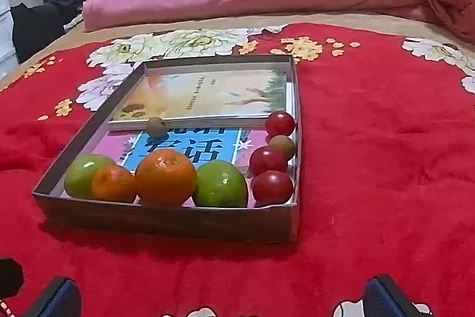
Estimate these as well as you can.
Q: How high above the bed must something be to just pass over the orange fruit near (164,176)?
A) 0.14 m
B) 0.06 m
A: B) 0.06 m
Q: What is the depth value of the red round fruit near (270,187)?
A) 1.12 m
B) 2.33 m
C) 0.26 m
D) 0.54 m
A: C) 0.26 m
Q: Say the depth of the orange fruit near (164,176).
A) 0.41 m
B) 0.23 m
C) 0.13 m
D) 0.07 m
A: B) 0.23 m
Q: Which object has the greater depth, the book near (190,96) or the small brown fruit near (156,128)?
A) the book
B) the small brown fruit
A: A) the book
